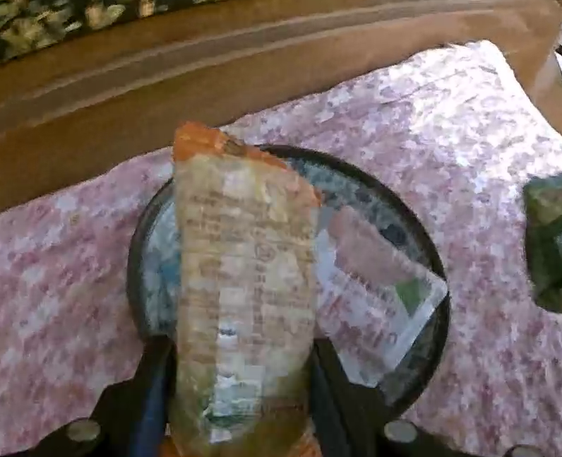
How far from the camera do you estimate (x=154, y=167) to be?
24.0 cm

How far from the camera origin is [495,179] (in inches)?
13.01

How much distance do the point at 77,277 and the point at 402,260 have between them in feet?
0.546

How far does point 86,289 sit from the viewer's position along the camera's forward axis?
0.201 m

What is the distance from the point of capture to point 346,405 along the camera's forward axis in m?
0.088

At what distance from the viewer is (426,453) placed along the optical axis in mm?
71

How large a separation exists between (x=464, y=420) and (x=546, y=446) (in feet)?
0.227

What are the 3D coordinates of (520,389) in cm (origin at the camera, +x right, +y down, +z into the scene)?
(15.1, 9.7, 22.5)

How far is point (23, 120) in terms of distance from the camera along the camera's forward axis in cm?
17.4

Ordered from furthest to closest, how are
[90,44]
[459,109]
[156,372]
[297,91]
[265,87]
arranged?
[459,109] > [297,91] > [265,87] > [90,44] > [156,372]

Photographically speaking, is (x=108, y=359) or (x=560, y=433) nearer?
(x=108, y=359)

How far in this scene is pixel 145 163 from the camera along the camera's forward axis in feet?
0.781

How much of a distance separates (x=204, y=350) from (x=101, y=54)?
176 millimetres

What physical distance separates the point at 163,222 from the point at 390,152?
0.177 m

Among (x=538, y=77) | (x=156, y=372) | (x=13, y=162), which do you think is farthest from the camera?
(x=538, y=77)

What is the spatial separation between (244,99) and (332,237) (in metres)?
0.112

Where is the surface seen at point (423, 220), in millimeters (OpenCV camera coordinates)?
(97, -6, 283)

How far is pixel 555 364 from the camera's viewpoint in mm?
237

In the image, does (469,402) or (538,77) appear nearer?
(469,402)

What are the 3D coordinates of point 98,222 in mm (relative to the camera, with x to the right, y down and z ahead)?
(-98, -3, 218)

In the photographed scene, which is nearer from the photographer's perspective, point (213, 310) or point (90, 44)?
point (213, 310)

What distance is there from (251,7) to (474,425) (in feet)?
0.941

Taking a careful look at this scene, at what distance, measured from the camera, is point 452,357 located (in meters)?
0.225
